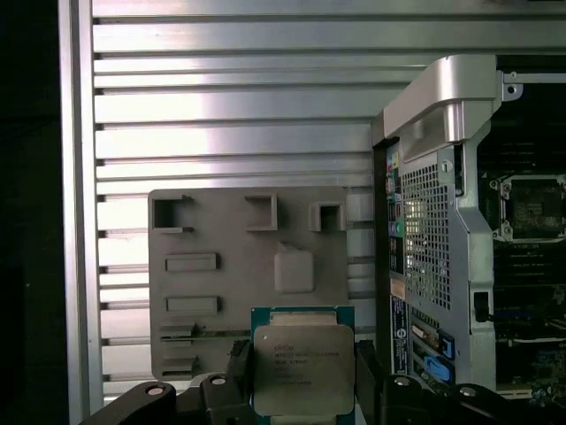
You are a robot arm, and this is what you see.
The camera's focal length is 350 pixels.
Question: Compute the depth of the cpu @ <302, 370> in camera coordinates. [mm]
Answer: Its depth is about 147 mm.

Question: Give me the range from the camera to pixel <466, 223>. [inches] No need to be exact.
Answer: 9 in.

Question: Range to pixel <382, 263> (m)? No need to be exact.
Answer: It's 0.38 m away.

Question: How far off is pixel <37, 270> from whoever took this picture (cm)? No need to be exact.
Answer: 119 cm or so.

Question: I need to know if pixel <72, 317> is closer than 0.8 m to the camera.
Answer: Yes

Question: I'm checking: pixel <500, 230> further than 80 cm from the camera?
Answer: No

